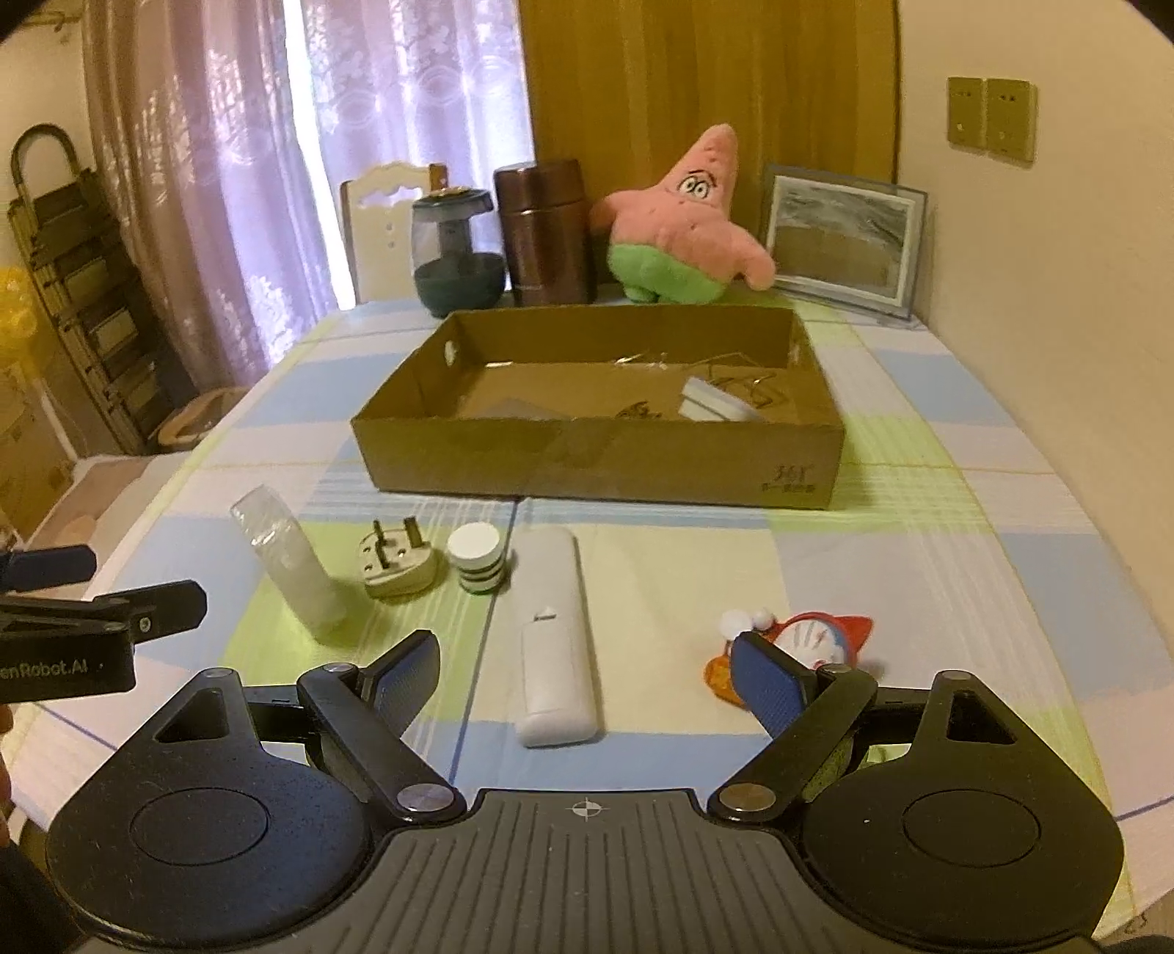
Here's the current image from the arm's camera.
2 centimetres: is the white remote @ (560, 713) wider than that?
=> Yep
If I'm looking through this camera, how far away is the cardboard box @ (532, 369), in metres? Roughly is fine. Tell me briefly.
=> The range from the camera to the cardboard box @ (532, 369) is 0.53 metres.
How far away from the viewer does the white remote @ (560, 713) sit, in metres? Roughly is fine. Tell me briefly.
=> The white remote @ (560, 713) sits 0.24 metres from the camera.
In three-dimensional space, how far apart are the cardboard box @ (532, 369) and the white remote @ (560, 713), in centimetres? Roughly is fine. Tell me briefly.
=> A string stretched from the cardboard box @ (532, 369) to the white remote @ (560, 713) would measure 37 centimetres.
